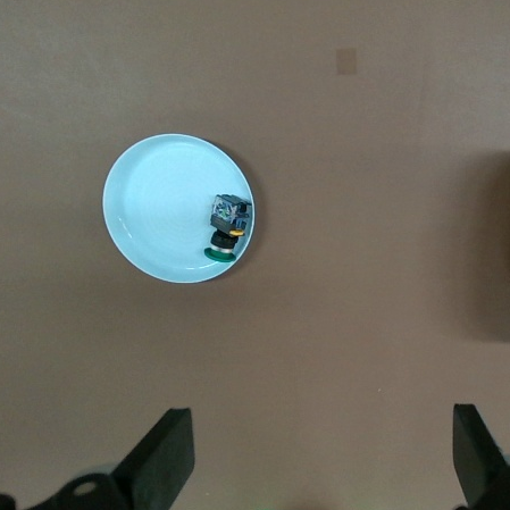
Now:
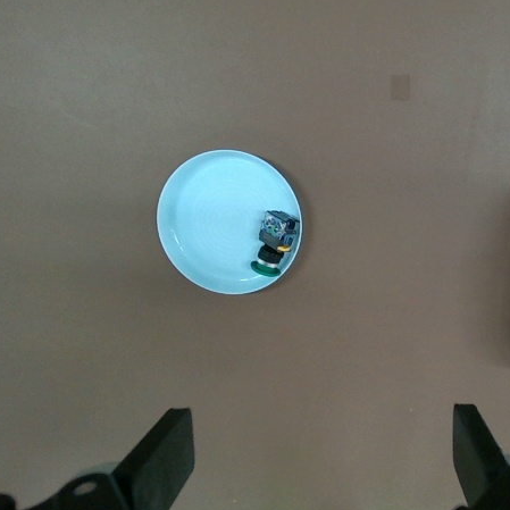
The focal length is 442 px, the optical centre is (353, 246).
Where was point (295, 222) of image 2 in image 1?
[247, 205]
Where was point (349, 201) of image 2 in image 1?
[301, 181]
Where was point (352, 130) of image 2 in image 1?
[300, 107]
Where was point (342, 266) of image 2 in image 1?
[299, 248]
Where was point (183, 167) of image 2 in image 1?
[126, 154]
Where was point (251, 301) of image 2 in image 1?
[208, 289]
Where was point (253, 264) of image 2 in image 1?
[207, 250]
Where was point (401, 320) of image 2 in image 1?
[363, 300]
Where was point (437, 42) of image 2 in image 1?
[381, 12]
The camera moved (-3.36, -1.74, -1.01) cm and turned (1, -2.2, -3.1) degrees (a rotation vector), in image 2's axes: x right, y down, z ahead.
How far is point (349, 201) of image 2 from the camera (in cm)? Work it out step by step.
In image 1: (301, 181)
Lens distortion: small
Without the rotation = (301, 181) rotated by (-1, 2.2, 3.1) degrees = (322, 187)
Parallax in x = 322 - 349 = -27 px
Pixels from centre = 322 - 353 = -31 px
Depth = (focal length * move right - pixels from centre * move ahead) / parallax = (442 * (-3.36) - (-31) * (-1.01)) / (-27) = (-1485.12 - 31.31) / (-27) = -1516.43 / (-27) = 56.2 cm
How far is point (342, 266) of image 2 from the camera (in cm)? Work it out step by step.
In image 1: (299, 248)
Lens distortion: small
Without the rotation = (299, 248) rotated by (-1, 2.2, 3.1) degrees = (316, 253)
Parallax in x = 316 - 342 = -26 px
Pixels from centre = 316 - 353 = -37 px
Depth = (focal length * move right - pixels from centre * move ahead) / parallax = (442 * (-3.36) - (-37) * (-1.01)) / (-26) = (-1485.12 - 37.37) / (-26) = -1522.49 / (-26) = 58.6 cm
